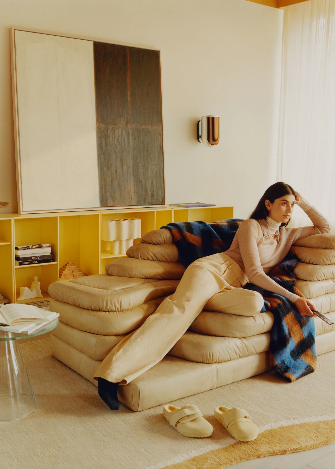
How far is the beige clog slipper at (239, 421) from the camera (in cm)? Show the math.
Edge pixels: (221, 406), (253, 439)
Physical span across the line of sight ≈ 19.9 cm
Apparent span = √((253 - 221)² + (439 - 406)²) = 46 px
Focal length ≈ 460 px
Depth = focal length · physical span / apparent span = 460 · 19.9 / 46 = 199.0 cm
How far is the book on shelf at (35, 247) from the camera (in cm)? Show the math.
Edge pixels: (14, 248), (50, 244)
Physical span across the line of sight ≈ 30.3 cm
Apparent span = √((50 - 14)² + (248 - 244)²) = 36 px
Depth = focal length · physical span / apparent span = 460 · 30.3 / 36 = 387.2 cm
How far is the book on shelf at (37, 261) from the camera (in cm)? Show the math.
Edge pixels: (15, 263), (54, 260)
Physical span across the line of sight ≈ 32.5 cm
Apparent span = √((54 - 15)² + (263 - 260)²) = 39 px
Depth = focal length · physical span / apparent span = 460 · 32.5 / 39 = 383.3 cm
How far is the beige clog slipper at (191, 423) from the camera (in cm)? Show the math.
Edge pixels: (164, 405), (211, 434)
Physical span across the line of sight ≈ 24.0 cm
Apparent span = √((211 - 164)² + (434 - 405)²) = 55 px
Depth = focal length · physical span / apparent span = 460 · 24.0 / 55 = 200.7 cm
